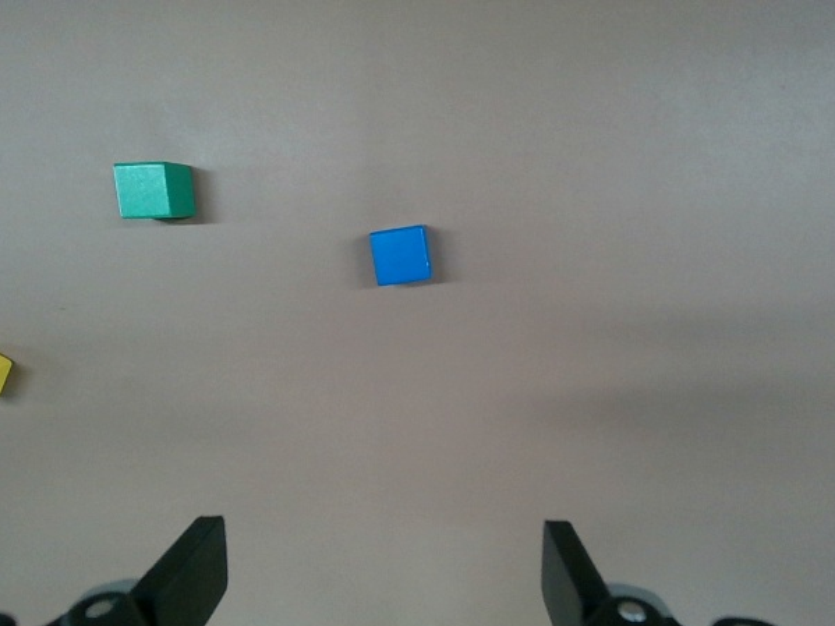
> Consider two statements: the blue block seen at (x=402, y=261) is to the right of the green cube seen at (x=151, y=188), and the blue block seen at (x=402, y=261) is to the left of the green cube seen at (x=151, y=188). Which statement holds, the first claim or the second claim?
The first claim
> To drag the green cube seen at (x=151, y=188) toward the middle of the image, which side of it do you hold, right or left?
Right
